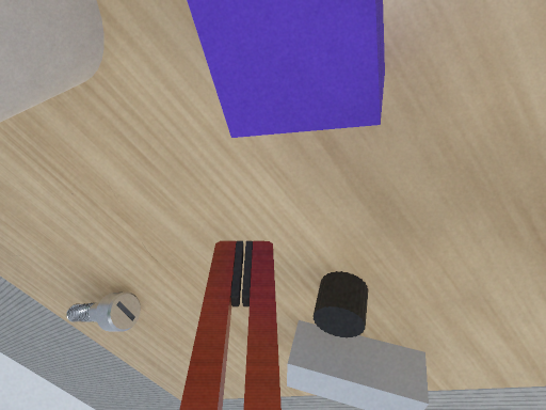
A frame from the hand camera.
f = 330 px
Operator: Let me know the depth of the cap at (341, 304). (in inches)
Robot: 8.3 inches.
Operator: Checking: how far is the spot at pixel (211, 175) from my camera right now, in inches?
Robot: 8.3 inches.
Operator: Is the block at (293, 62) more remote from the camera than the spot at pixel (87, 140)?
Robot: No.
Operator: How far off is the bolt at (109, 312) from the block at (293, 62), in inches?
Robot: 12.1 inches.
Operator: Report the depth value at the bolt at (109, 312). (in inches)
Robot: 12.4 inches.
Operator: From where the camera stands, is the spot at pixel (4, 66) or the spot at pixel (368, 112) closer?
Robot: The spot at pixel (368, 112).
